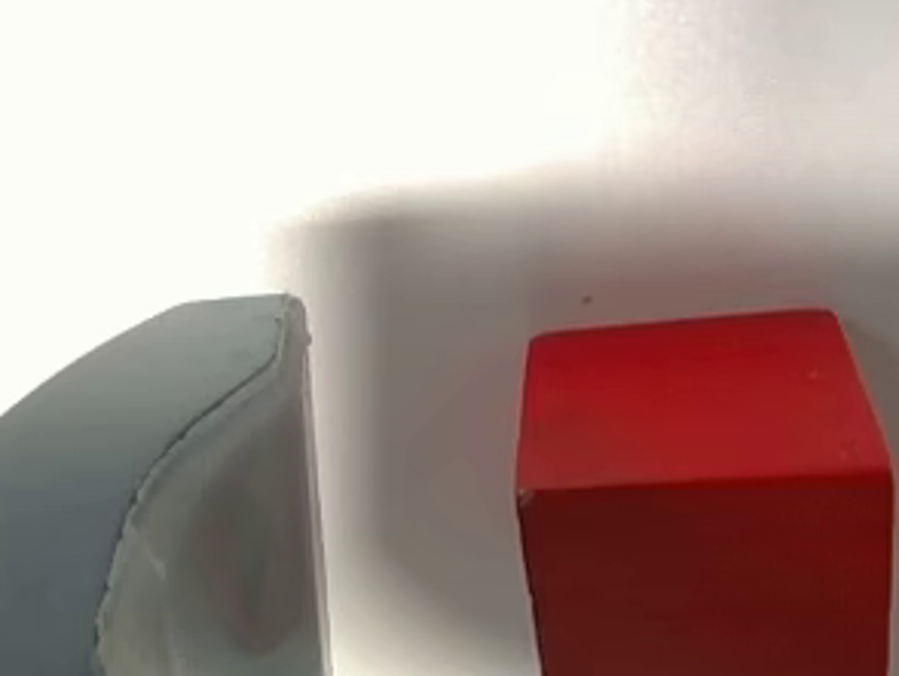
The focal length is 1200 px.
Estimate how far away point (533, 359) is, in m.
0.16
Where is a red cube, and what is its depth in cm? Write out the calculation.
Pixel: (704, 463)
Edge pixels: (521, 526), (891, 526)
Size in pixels = 891 − 521 = 370 px
Physical size ≈ 3.9 cm
Depth = focal length × physical size ÷ size in pixels = 1200 × 3.9 ÷ 370 = 12.6 cm
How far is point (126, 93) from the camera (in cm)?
16.3
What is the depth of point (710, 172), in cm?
15.2
